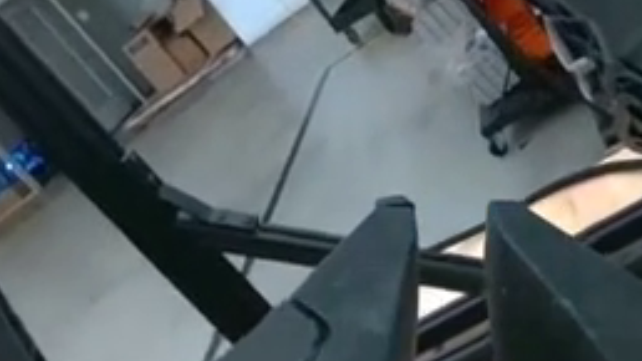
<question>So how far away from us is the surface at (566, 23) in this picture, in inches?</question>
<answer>Roughly 21.1 inches from the viewpoint.</answer>
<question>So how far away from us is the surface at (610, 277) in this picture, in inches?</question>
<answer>Roughly 3.1 inches from the viewpoint.</answer>
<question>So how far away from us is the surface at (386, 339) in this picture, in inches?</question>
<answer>Roughly 2.7 inches from the viewpoint.</answer>
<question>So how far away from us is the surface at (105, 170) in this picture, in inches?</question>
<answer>Roughly 23.1 inches from the viewpoint.</answer>
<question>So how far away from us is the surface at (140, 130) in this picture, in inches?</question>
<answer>Roughly 221.6 inches from the viewpoint.</answer>
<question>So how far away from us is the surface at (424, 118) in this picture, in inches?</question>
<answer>Roughly 134.1 inches from the viewpoint.</answer>
